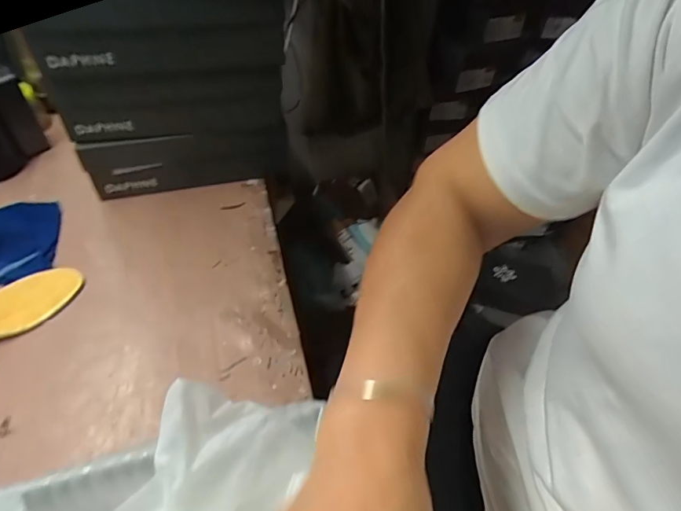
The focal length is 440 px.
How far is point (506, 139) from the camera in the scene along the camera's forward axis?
0.878 ft

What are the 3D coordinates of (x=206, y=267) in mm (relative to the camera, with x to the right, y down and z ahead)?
(-180, 17, 584)

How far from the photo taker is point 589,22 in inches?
9.32

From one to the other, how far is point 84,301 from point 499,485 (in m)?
0.488

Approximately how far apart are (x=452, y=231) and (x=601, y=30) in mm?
137

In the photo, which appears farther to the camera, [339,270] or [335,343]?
[339,270]

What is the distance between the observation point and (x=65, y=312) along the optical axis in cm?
51.1

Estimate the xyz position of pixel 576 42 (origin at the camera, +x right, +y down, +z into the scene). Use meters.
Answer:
(0.128, -0.115, 0.240)

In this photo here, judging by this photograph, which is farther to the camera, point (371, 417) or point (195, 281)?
point (195, 281)

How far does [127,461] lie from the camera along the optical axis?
1.058 feet

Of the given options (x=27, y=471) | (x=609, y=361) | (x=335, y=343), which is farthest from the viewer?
(x=335, y=343)

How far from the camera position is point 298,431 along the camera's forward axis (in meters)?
0.347

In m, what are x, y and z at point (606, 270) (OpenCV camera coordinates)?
(0.135, 0.008, 0.225)

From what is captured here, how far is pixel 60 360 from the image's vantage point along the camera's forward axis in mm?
477

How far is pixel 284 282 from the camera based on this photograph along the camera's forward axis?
1.870 feet

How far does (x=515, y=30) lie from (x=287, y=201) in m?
0.669

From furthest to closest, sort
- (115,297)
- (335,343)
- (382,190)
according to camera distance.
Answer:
(382,190), (335,343), (115,297)

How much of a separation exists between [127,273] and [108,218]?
0.376 ft

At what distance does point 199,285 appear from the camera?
0.562m

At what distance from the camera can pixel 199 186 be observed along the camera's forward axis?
692mm

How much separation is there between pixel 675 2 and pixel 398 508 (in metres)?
0.247

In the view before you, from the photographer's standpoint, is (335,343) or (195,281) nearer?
(195,281)

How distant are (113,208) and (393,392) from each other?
1.881 feet
